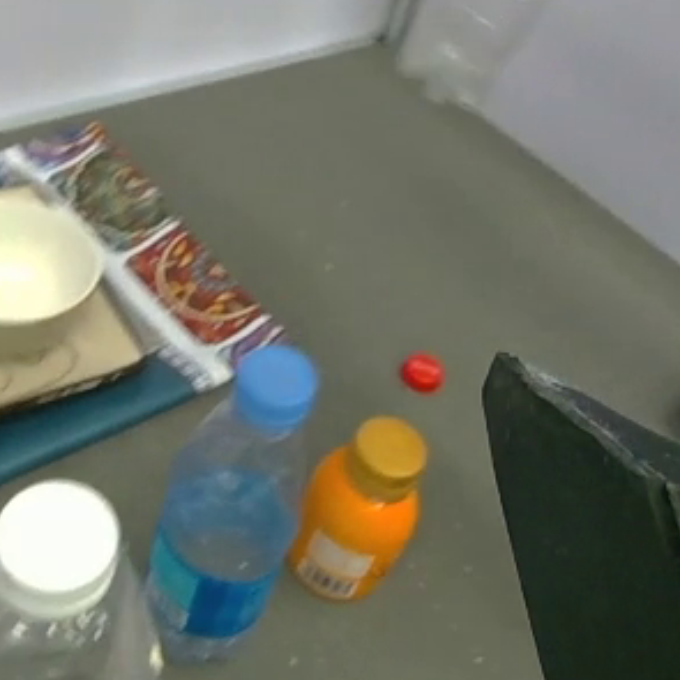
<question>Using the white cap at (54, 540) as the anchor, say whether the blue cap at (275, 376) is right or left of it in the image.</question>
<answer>right</answer>
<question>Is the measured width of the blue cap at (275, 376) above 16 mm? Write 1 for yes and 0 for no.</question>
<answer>1</answer>
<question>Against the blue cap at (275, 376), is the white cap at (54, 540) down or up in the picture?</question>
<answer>down</answer>
